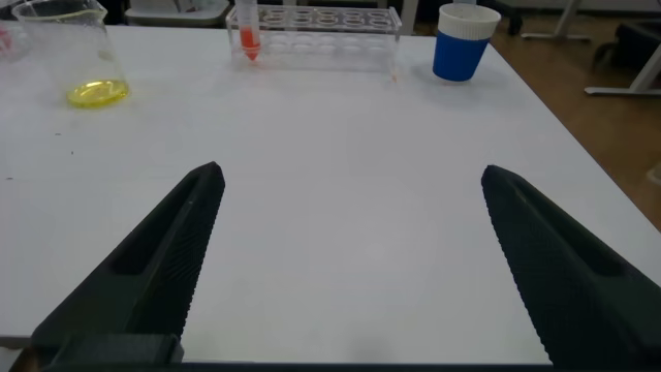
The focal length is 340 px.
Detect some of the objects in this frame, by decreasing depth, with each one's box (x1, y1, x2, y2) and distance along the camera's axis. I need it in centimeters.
- clear plastic tube rack: [226, 5, 402, 73], 50.1 cm
- test tube: [235, 0, 260, 61], 46.6 cm
- blue and white cup: [433, 3, 501, 82], 42.6 cm
- glass beaker: [12, 0, 129, 107], 36.1 cm

